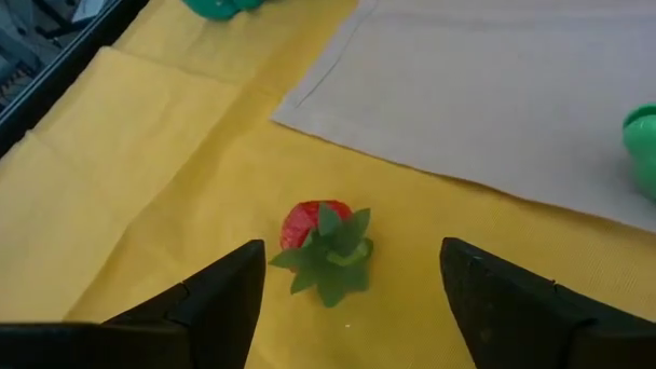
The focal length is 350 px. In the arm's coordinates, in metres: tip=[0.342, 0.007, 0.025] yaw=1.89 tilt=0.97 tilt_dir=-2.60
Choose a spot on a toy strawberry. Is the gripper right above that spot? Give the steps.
Toy strawberry: at (324, 242)
Where the gripper would land: (363, 287)
Offset right in the image: about -0.009 m
Offset up in the image: about 0.010 m
Image right, in the arm's axes = (cos(yaw), sin(yaw)) = (cos(1.89), sin(1.89)) = (-0.314, 0.949)
Image up, in the arm's axes = (-sin(yaw), cos(yaw)) = (-0.949, -0.314)
Move = offset right * image right + offset up * image up = -0.009 * (-0.314, 0.949) + 0.010 * (-0.949, -0.314) = (-0.007, -0.012) m
Goal = tip + move = (0.342, 0.007) + (-0.007, -0.012) = (0.335, -0.005) m
Distance to move = sqrt((-0.007)^2 + (-0.012)^2) = 0.014 m
Lined up (within 0.02 m)? 0.014 < 0.02, so yes
